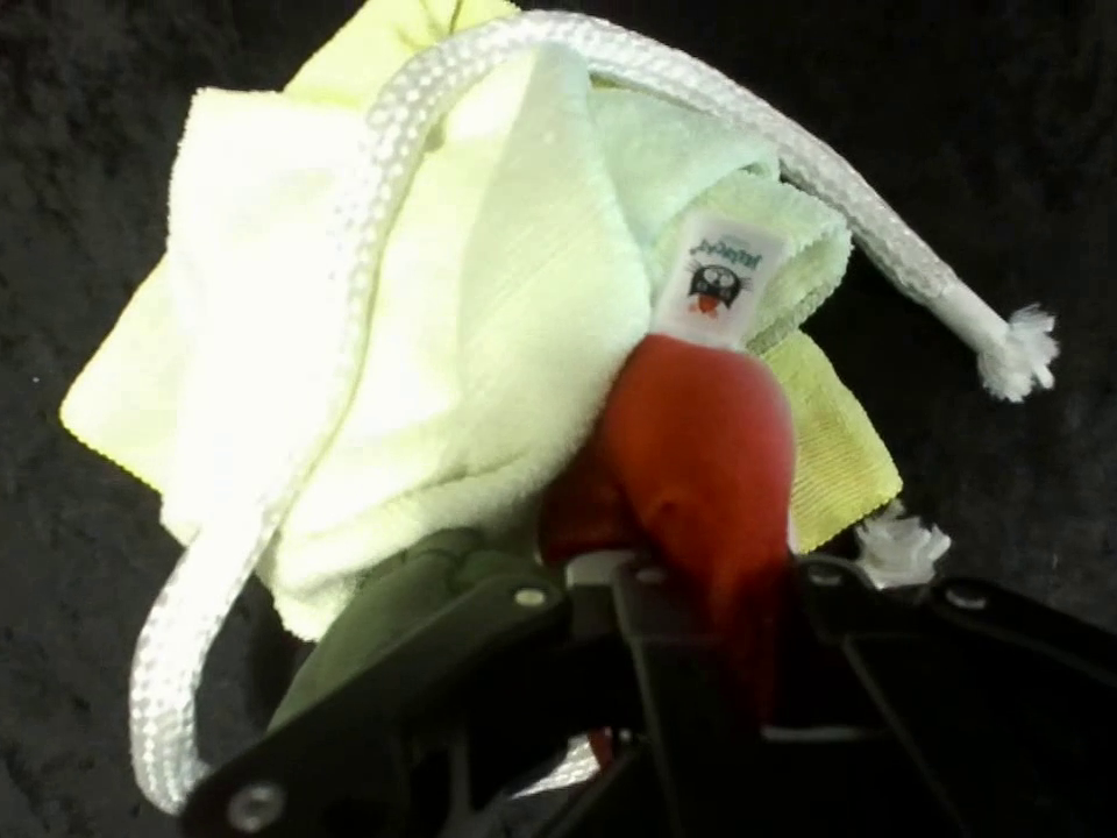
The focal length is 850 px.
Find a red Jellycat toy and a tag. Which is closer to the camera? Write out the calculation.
Red Jellycat toy: pixel (673, 487), depth ≈ 14.2 cm
Tag: pixel (730, 257), depth ≈ 16.8 cm
Comparison: 14.2 < 16.8
Answer: red Jellycat toy
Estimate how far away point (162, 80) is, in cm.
24.5
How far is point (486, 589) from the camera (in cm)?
12.1
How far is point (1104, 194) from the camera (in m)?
0.25
